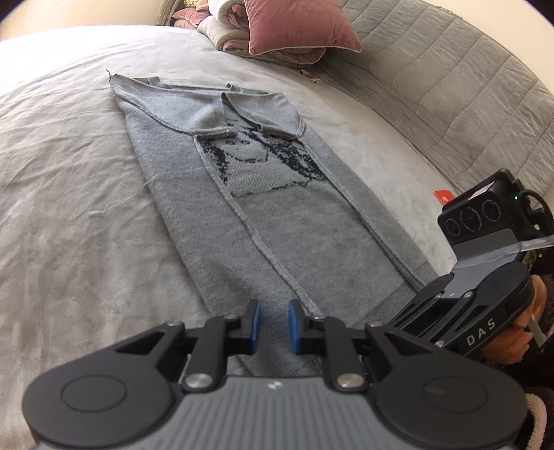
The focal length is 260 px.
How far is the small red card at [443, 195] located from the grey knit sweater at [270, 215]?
57.4 centimetres.
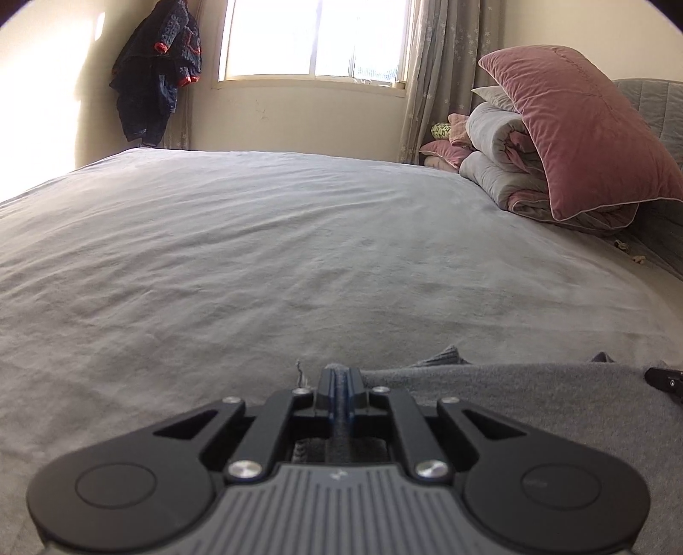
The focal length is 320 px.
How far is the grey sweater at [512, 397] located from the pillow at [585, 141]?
66.0 centimetres.
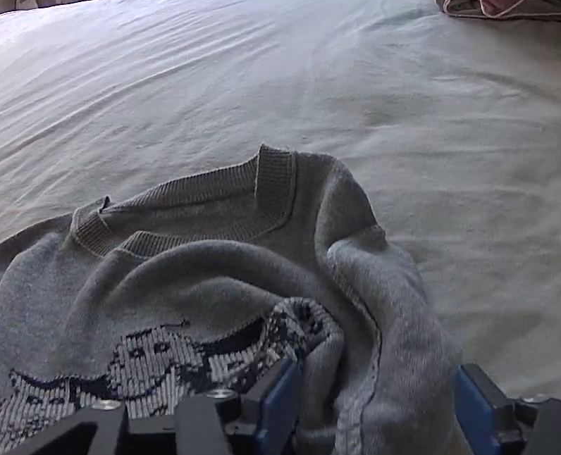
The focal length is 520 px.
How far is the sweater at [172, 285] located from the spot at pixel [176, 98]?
34.9 centimetres.
